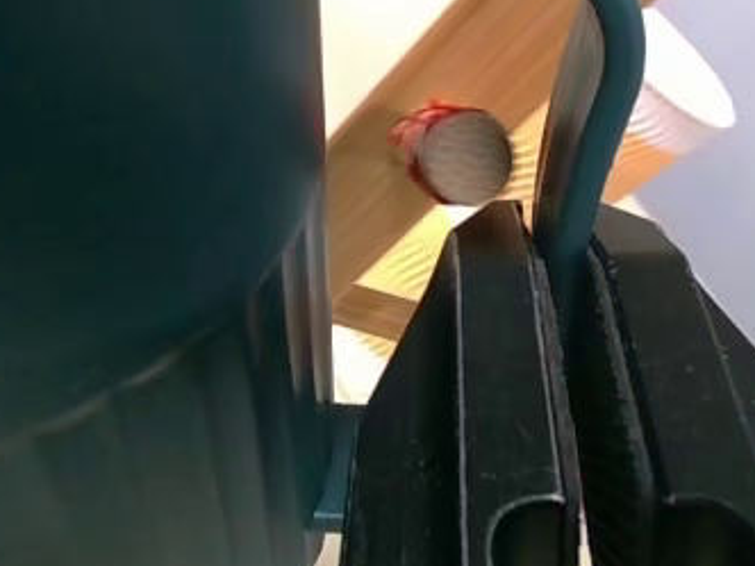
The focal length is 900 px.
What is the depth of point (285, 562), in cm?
10.9
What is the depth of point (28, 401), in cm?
7.0
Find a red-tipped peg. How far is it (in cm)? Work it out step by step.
Pixel: (446, 155)
Edges: (420, 188), (492, 115)
Span in pixels = √((492 - 420)² + (188 - 115)²) = 103 px
Physical span ≈ 1.8 cm
Distance = focal length × physical span / span in pixels = 900 × 1.8 / 103 = 15.7 cm
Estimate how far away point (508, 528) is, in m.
0.058
